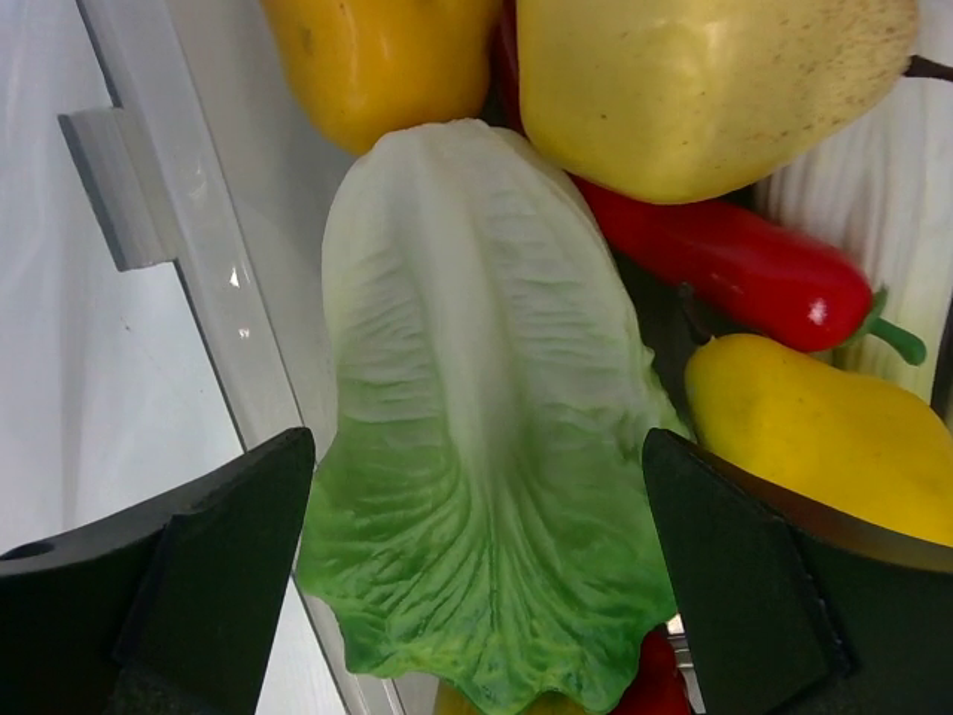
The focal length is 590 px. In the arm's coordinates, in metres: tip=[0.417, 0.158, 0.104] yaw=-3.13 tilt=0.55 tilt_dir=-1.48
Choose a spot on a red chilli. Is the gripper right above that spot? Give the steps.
Red chilli: pixel (715, 261)
Where the gripper would land: (475, 439)
Error right in the image ≈ 0.066 m
Error up in the image ≈ 0.040 m
Image right, in the arm's axes = (cos(yaw), sin(yaw)) = (cos(-3.13), sin(-3.13)) = (-1.000, -0.012)
Image up, in the arm's axes = (-sin(yaw), cos(yaw)) = (0.012, -1.000)
Move = error right × image right + error up × image up = 0.066 × (-1.000, -0.012) + 0.040 × (0.012, -1.000) = (-0.066, -0.041) m
New position = tip + move = (0.417, 0.158) + (-0.066, -0.041) = (0.351, 0.117) m
Distance to move = √((-0.066)² + (-0.041)²) = 0.078 m
Lined up (within 0.02 m)? 0.078 ≥ 0.02, so no
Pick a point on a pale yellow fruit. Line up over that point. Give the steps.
Pale yellow fruit: pixel (700, 75)
Where the gripper would land: (475, 439)
Error right in the image ≈ 0.047 m
Error up in the image ≈ 0.083 m
Image right, in the arm's axes = (cos(yaw), sin(yaw)) = (cos(-3.13), sin(-3.13)) = (-1.000, -0.012)
Image up, in the arm's axes = (-sin(yaw), cos(yaw)) = (0.012, -1.000)
Move = error right × image right + error up × image up = 0.047 × (-1.000, -0.012) + 0.083 × (0.012, -1.000) = (-0.046, -0.084) m
New position = tip + move = (0.417, 0.158) + (-0.046, -0.084) = (0.371, 0.074) m
Distance to move = √((-0.046)² + (-0.084)²) = 0.096 m
Lined up to begin with (within 0.02 m)? 0.096 ≥ 0.02, so no
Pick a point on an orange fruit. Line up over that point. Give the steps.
Orange fruit: pixel (378, 54)
Where the gripper would land: (475, 439)
Error right in the image ≈ -0.023 m
Error up in the image ≈ 0.093 m
Image right, in the arm's axes = (cos(yaw), sin(yaw)) = (cos(-3.13), sin(-3.13)) = (-1.000, -0.012)
Image up, in the arm's axes = (-sin(yaw), cos(yaw)) = (0.012, -1.000)
Move = error right × image right + error up × image up = -0.023 × (-1.000, -0.012) + 0.093 × (0.012, -1.000) = (0.024, -0.093) m
New position = tip + move = (0.417, 0.158) + (0.024, -0.093) = (0.441, 0.065) m
Distance to move = √(0.024² + (-0.093)²) = 0.096 m
Lined up to begin with (within 0.02 m)? 0.096 ≥ 0.02, so no
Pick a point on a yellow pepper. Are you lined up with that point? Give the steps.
Yellow pepper: pixel (819, 432)
Where the gripper would land: (475, 439)
Error right in the image ≈ 0.090 m
Error up in the image ≈ 0.000 m
Image right, in the arm's axes = (cos(yaw), sin(yaw)) = (cos(-3.13), sin(-3.13)) = (-1.000, -0.012)
Image up, in the arm's axes = (-sin(yaw), cos(yaw)) = (0.012, -1.000)
Move = error right × image right + error up × image up = 0.090 × (-1.000, -0.012) + 0.000 × (0.012, -1.000) = (-0.090, -0.001) m
New position = tip + move = (0.417, 0.158) + (-0.090, -0.001) = (0.327, 0.157) m
Distance to move = √((-0.090)² + (-0.001)²) = 0.090 m
Lined up (within 0.02 m)? 0.090 ≥ 0.02, so no
